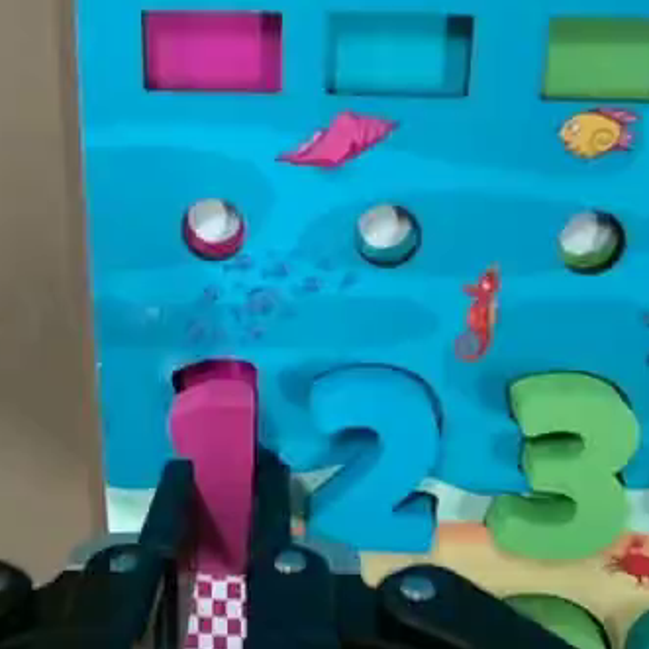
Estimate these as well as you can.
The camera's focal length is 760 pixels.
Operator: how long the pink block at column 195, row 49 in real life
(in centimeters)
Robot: 2.4cm
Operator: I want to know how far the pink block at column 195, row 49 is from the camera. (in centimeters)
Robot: 13.6cm
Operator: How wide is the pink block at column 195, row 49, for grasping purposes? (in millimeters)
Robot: 14mm
